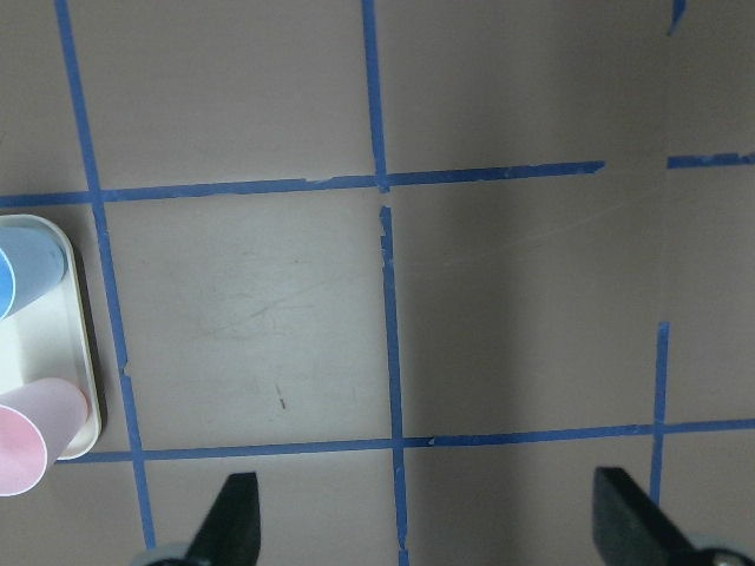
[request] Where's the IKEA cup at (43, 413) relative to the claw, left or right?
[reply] left
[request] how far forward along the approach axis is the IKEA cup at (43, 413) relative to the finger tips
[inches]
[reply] 10.2
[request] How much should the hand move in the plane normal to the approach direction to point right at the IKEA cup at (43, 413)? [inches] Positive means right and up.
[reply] (-10.9, -2.8)
